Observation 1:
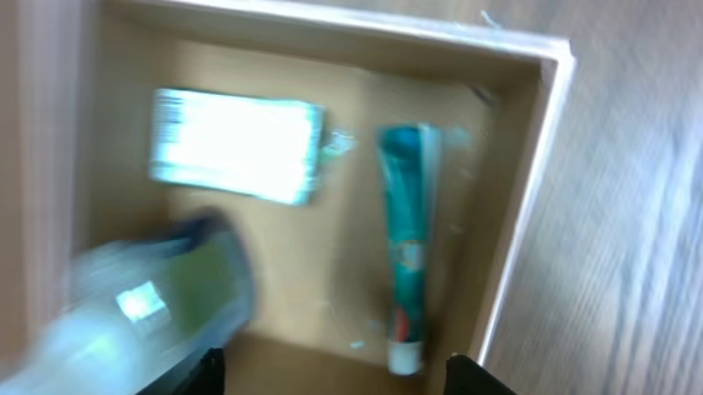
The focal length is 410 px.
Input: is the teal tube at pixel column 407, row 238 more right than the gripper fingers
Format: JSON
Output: {"value": true}
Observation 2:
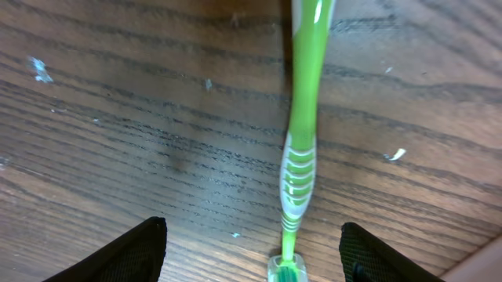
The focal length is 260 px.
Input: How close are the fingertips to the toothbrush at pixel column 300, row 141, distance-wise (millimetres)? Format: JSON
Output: {"value_mm": 39}
